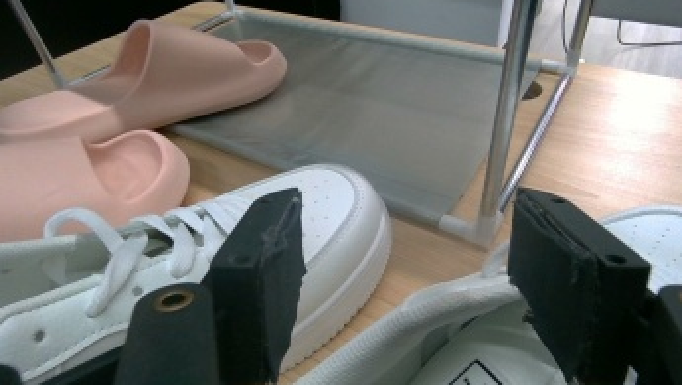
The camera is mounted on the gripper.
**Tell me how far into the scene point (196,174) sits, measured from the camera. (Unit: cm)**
approximately 36.0 cm

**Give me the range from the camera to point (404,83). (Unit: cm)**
approximately 43.3 cm

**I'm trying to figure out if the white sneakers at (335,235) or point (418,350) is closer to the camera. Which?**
point (418,350)

